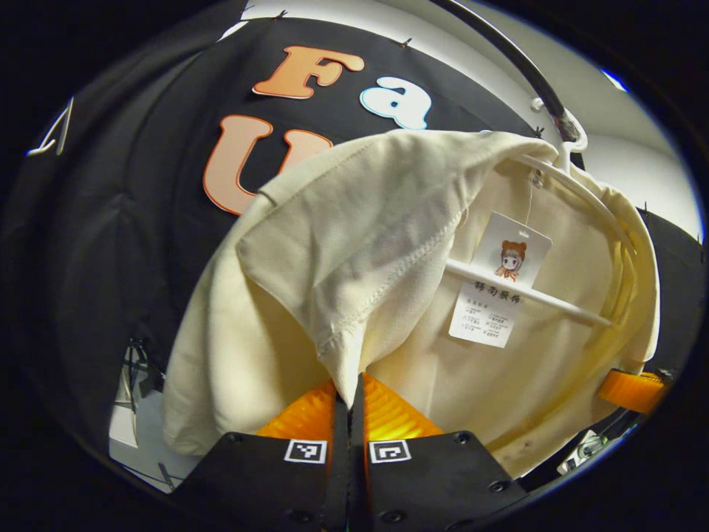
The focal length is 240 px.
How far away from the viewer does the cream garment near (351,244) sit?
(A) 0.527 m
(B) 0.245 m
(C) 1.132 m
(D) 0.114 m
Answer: D
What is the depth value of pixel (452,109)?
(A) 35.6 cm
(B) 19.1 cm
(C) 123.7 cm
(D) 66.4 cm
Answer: D
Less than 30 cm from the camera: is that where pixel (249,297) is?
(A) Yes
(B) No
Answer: A
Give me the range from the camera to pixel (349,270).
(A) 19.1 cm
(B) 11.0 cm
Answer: B
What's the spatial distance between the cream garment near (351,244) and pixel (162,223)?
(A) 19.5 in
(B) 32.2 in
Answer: B
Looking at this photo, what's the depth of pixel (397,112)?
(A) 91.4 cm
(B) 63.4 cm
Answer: B
